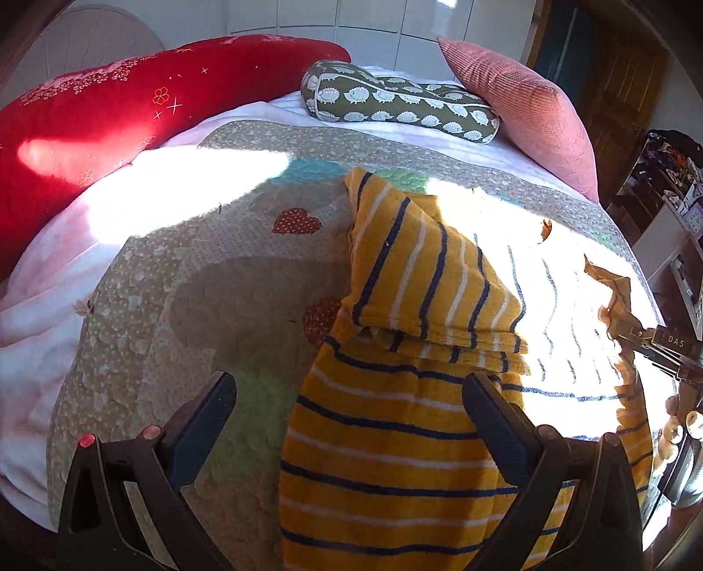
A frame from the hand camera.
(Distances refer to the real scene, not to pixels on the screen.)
the point at 419,319–the point at 403,168 distance - 24.7 centimetres
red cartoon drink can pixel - red cartoon drink can not found
jumper pixel - 395,439
